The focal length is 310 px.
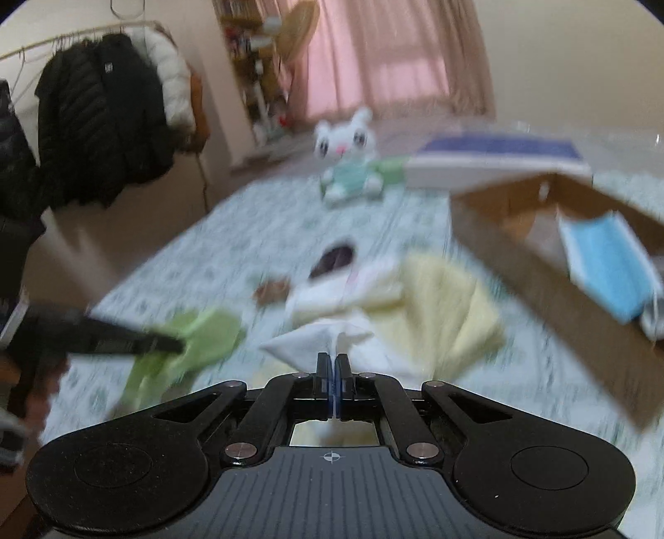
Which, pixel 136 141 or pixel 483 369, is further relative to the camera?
pixel 136 141

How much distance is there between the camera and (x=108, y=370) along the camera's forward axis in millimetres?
325

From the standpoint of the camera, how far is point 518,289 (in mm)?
265

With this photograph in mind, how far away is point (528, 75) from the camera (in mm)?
852

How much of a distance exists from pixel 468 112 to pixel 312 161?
50.82 inches

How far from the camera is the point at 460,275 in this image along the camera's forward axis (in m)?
0.244

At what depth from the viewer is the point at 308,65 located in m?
1.815

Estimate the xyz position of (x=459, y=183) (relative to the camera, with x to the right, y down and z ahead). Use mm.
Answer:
(226, -184, 494)

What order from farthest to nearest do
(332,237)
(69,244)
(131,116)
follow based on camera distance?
1. (69,244)
2. (131,116)
3. (332,237)

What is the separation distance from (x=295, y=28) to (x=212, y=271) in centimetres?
161.2

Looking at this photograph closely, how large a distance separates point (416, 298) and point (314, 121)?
221.9 centimetres

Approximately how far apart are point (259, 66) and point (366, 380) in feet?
6.145

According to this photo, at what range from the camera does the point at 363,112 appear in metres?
0.544

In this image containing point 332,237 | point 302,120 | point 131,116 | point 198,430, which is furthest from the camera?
point 302,120

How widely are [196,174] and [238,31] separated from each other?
1233mm

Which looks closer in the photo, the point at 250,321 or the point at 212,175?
the point at 250,321

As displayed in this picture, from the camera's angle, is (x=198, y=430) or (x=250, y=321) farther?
(x=250, y=321)

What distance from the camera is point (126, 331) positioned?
0.184 meters

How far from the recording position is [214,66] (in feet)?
4.616

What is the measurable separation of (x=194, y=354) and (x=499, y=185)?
42.1cm

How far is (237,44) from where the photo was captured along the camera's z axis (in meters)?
1.623

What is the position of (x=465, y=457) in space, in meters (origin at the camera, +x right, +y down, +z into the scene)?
(0.027, 0.035, 0.052)

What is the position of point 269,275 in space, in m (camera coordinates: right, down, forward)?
(-0.085, -0.016, 0.423)
